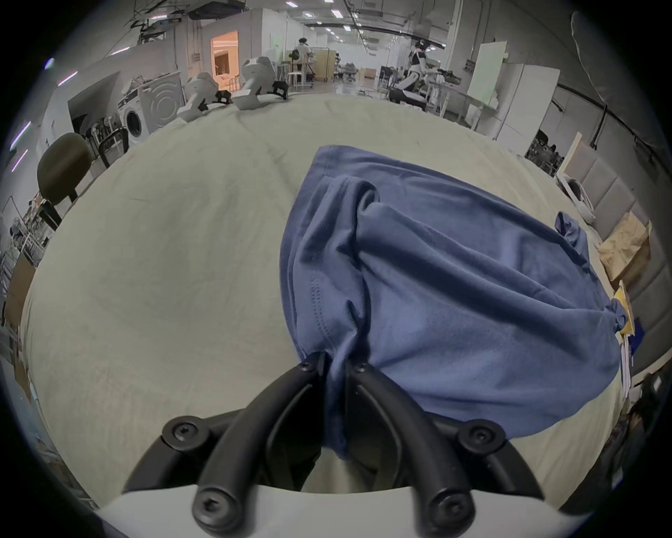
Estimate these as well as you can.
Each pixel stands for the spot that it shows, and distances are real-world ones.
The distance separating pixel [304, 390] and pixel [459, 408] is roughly 9.1 centimeters.
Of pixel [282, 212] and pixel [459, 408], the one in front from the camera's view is pixel [459, 408].
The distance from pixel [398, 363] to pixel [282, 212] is 13.5 centimeters.
